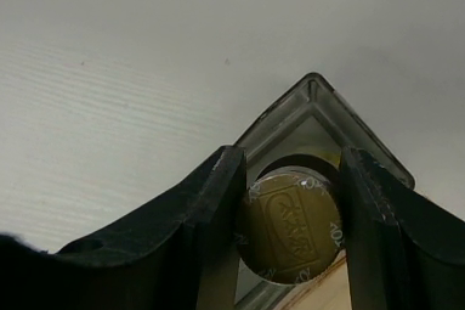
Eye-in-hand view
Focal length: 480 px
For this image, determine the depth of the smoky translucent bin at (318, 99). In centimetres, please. 24.7 cm.
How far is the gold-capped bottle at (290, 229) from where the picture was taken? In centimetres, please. I'd estimate 11.5 cm.
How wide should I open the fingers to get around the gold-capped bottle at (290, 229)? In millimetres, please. roughly 26 mm
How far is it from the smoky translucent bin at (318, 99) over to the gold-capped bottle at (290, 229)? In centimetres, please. Straight line: 13.6 cm.
